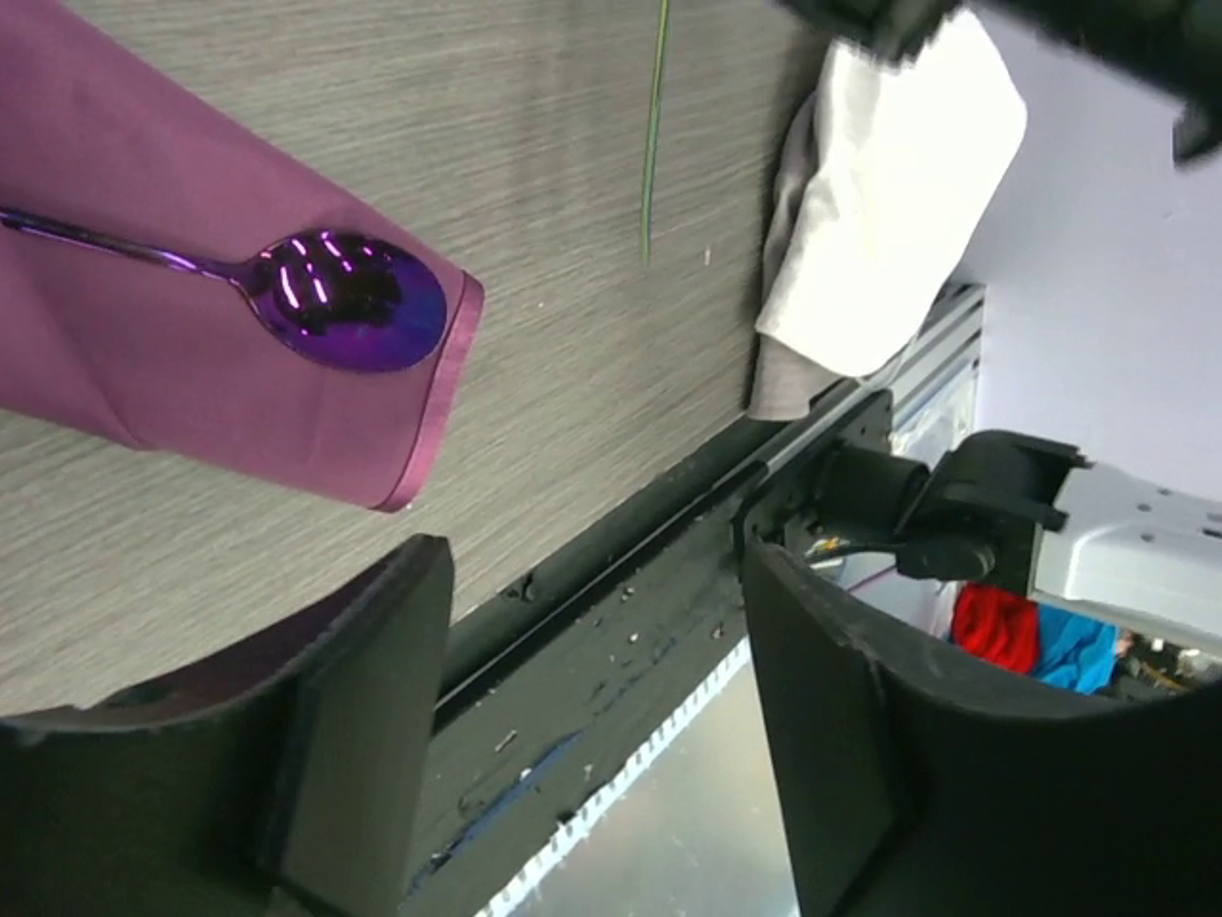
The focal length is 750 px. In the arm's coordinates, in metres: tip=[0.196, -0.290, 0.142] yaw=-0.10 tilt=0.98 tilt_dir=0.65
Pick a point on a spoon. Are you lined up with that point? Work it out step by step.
Spoon: at (350, 300)
Going straight down, the gripper lands at: (331, 458)
Offset right in the picture ≈ 0.004 m
Offset up in the picture ≈ 0.046 m
Picture right, in the arm's axes = (cos(yaw), sin(yaw)) = (cos(-0.10), sin(-0.10)) = (0.995, -0.100)
Picture up, in the arm's axes = (-sin(yaw), cos(yaw)) = (0.100, 0.995)
Move = offset right × picture right + offset up × picture up = 0.004 × (0.995, -0.100) + 0.046 × (0.100, 0.995) = (0.009, 0.045) m
New position = tip + move = (0.196, -0.290) + (0.009, 0.045) = (0.205, -0.245) m
Distance to move = √(0.009² + 0.045²) = 0.046 m
Lined up (within 0.02 m)? 0.046 ≥ 0.02, so no
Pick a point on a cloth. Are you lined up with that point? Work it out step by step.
Cloth: at (871, 228)
Going straight down, the gripper lands at: (331, 458)
Offset right in the picture ≈ 0.318 m
Offset up in the picture ≈ 0.071 m
Picture right, in the arm's axes = (cos(yaw), sin(yaw)) = (cos(-0.10), sin(-0.10)) = (0.995, -0.100)
Picture up, in the arm's axes = (-sin(yaw), cos(yaw)) = (0.100, 0.995)
Move = offset right × picture right + offset up × picture up = 0.318 × (0.995, -0.100) + 0.071 × (0.100, 0.995) = (0.324, 0.039) m
New position = tip + move = (0.196, -0.290) + (0.324, 0.039) = (0.520, -0.251) m
Distance to move = √(0.324² + 0.039²) = 0.326 m
Lined up (within 0.02 m)? 0.326 ≥ 0.02, so no
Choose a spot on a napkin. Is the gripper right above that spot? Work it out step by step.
Napkin: at (138, 354)
Going straight down, the gripper lands at: (331, 458)
Offset right in the picture ≈ -0.045 m
Offset up in the picture ≈ 0.034 m
Picture right, in the arm's axes = (cos(yaw), sin(yaw)) = (cos(-0.10), sin(-0.10)) = (0.995, -0.100)
Picture up, in the arm's axes = (-sin(yaw), cos(yaw)) = (0.100, 0.995)
Move = offset right × picture right + offset up × picture up = -0.045 × (0.995, -0.100) + 0.034 × (0.100, 0.995) = (-0.041, 0.038) m
New position = tip + move = (0.196, -0.290) + (-0.041, 0.038) = (0.155, -0.252) m
Distance to move = √((-0.041)² + 0.038²) = 0.056 m
Lined up (within 0.02 m)? 0.056 ≥ 0.02, so no
